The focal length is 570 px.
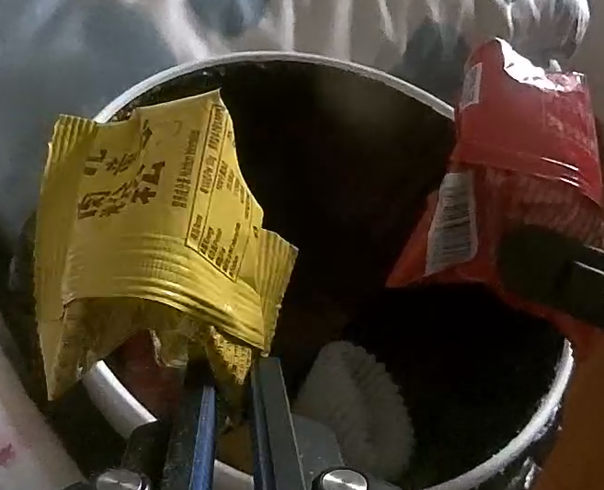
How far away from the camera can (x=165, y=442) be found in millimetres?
92

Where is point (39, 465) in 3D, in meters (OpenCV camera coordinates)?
(-0.072, 0.063, 0.138)

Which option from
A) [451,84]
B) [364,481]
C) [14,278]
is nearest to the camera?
[364,481]

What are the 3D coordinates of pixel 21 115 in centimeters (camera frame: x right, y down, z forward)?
(-13.4, -6.3, 24.5)

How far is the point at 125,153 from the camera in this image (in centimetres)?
10.2

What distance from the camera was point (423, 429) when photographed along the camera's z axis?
0.267 meters

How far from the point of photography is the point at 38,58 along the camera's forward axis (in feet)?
0.818

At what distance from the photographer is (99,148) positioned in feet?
0.340

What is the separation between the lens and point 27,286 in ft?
0.605

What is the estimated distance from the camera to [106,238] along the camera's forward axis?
0.308 feet

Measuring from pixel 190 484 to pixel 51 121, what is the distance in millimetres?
219

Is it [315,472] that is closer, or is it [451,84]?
[315,472]

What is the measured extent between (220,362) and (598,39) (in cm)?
154.7

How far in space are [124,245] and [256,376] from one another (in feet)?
0.119

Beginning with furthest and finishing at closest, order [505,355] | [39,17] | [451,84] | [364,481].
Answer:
[451,84] > [39,17] > [505,355] > [364,481]

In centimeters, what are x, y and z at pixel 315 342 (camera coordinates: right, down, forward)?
(0.8, 5.3, 30.5)

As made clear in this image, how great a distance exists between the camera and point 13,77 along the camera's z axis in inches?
9.65

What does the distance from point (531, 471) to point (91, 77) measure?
0.255 meters

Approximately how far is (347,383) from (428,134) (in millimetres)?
132

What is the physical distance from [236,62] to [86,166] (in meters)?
0.159

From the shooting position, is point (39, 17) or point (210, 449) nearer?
point (210, 449)

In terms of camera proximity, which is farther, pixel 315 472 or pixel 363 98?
pixel 363 98

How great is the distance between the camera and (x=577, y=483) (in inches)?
35.85
